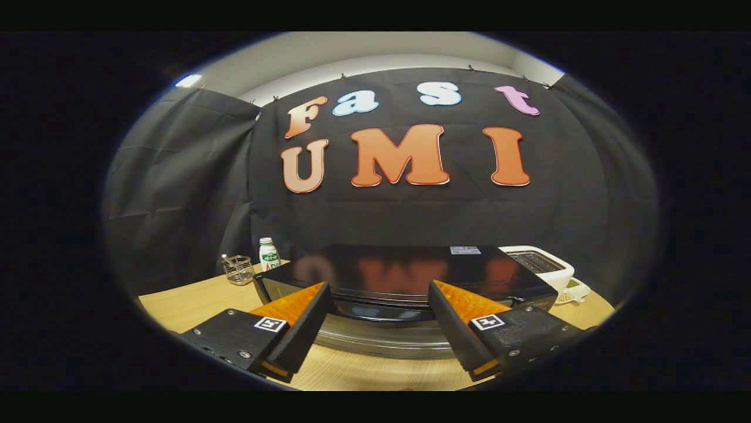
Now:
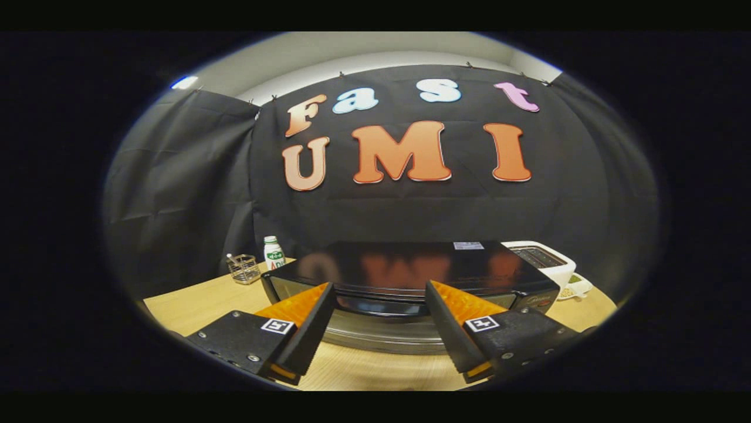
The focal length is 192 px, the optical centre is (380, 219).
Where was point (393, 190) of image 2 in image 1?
[391, 194]
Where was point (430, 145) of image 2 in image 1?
[429, 149]
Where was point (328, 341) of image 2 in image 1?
[321, 344]
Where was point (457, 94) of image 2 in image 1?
[458, 97]
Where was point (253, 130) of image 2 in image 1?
[253, 131]
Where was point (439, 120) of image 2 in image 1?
[439, 124]
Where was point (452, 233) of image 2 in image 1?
[449, 237]
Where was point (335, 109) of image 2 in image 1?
[336, 111]
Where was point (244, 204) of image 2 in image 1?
[242, 205]
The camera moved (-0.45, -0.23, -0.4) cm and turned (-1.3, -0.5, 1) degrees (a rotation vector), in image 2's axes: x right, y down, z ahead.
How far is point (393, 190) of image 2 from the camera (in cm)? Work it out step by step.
Same point in image 1: (391, 194)
Lens distortion: small
With the camera's turn undone = (391, 194) rotated by (1.3, 0.5, -1) degrees = (392, 189)
Parallax in x = 392 - 393 = -1 px, too small to triangulate
Depth by eye: about 75.2 cm
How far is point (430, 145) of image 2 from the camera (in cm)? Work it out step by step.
Same point in image 1: (429, 149)
Lens distortion: too large to triangulate
Depth by eye: about 67.3 cm
